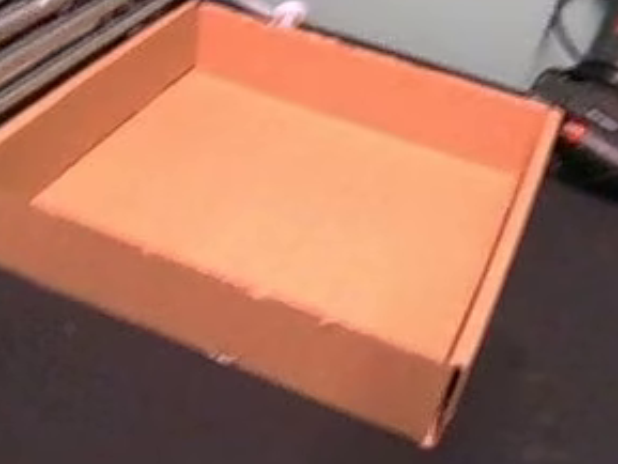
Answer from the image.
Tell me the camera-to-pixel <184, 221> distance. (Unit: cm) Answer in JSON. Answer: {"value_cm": 36.3}
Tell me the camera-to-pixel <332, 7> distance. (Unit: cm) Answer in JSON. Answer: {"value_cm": 55.6}
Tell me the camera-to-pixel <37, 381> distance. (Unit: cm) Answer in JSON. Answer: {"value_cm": 27.8}
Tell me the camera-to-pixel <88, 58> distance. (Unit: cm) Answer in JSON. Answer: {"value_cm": 39.7}
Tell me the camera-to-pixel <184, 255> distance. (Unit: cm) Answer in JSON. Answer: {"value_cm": 34.5}
